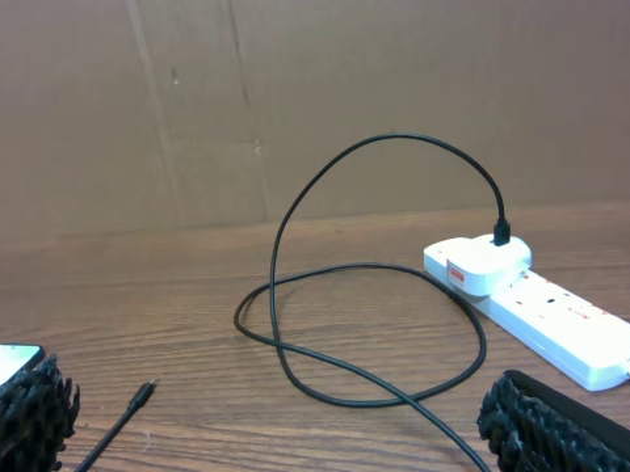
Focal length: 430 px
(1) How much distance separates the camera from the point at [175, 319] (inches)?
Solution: That's 17.7 in.
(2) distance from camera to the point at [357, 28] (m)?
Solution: The point at [357, 28] sits about 0.534 m away.
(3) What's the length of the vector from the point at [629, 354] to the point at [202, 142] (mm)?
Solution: approx 543 mm
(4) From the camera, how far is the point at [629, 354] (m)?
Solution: 0.305 m.
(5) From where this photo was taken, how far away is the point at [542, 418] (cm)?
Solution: I'd estimate 8.1 cm.
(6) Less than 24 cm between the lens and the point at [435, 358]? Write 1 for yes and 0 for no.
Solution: 0
